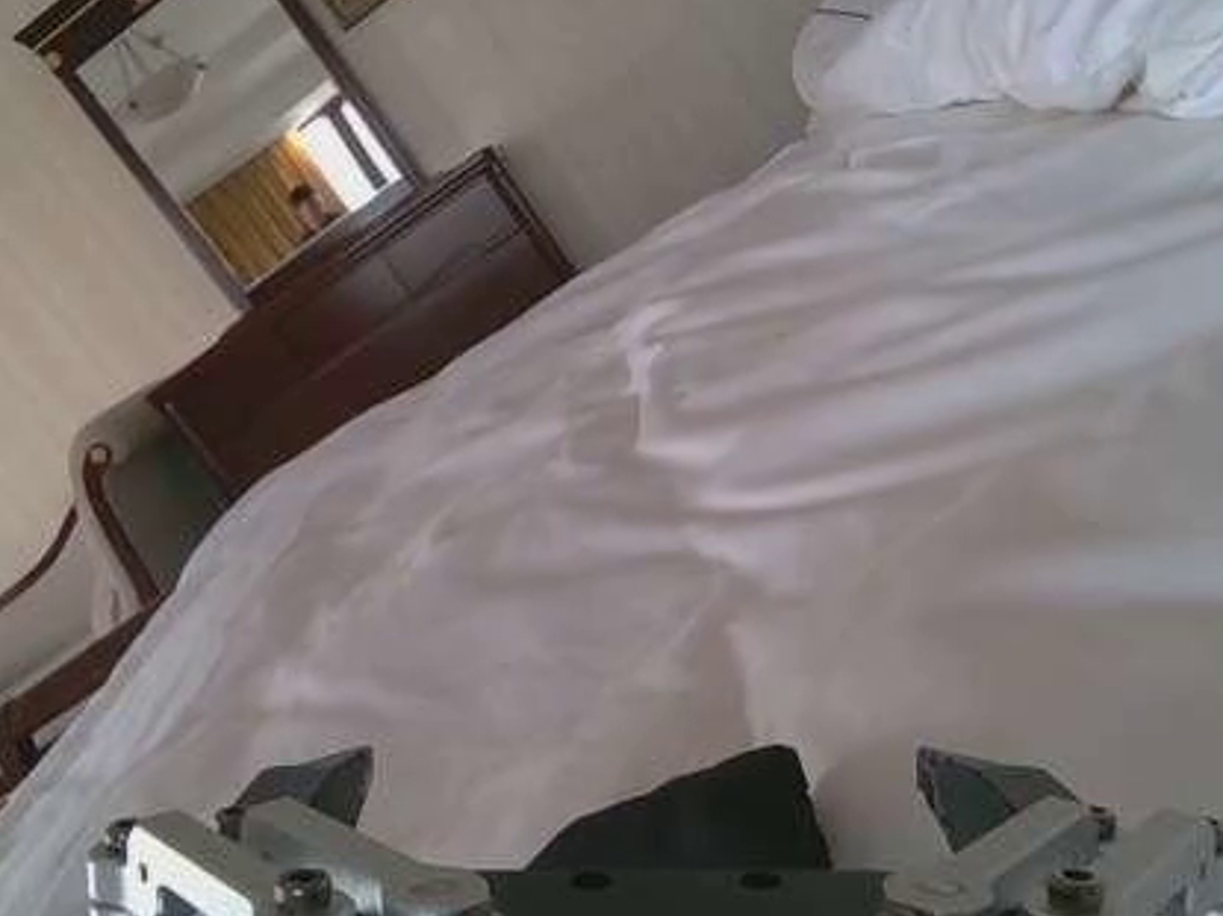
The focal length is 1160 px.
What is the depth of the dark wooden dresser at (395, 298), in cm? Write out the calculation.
Actual size ≈ 114.4 cm
Opposite edges: (180, 432), (531, 214)
Size in pixels = √((531 − 180)² + (432 − 214)²) = 413 px
Depth = focal length × actual size / size in pixels = 1160 × 114.4 / 413 = 321.3 cm
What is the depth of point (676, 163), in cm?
346.3
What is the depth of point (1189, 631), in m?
0.279
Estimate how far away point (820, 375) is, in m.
0.605
